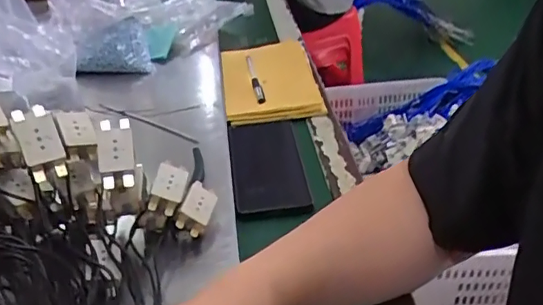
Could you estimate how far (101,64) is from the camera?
783 millimetres

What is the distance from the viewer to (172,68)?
0.864 m

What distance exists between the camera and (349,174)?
1.955 feet

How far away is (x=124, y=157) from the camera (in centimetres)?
41.5

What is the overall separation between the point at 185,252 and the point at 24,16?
15.85 inches

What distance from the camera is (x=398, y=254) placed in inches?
16.20

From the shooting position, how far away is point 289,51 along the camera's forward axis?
2.905 ft

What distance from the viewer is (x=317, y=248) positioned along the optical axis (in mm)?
394

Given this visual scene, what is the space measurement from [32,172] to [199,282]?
16.2 cm

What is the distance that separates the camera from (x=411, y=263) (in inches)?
16.32

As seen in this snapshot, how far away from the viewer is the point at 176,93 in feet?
3.110

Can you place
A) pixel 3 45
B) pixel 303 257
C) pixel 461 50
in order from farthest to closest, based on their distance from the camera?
pixel 461 50
pixel 3 45
pixel 303 257

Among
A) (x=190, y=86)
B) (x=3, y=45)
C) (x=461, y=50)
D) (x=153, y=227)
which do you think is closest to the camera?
(x=153, y=227)

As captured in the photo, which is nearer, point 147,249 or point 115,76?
point 147,249

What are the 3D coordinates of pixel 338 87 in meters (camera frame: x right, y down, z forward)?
(0.231, -0.221, 1.828)

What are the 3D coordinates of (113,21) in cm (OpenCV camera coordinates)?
(-23.7, -19.6, 80.0)

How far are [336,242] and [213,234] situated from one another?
137 mm

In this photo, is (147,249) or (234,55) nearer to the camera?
(147,249)

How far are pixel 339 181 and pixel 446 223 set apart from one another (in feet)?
0.638

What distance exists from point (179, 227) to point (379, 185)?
17.7cm

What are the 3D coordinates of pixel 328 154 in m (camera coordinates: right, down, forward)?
(0.067, 0.003, 0.626)

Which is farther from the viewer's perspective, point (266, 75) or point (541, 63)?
point (266, 75)

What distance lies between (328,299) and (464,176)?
5.15 inches
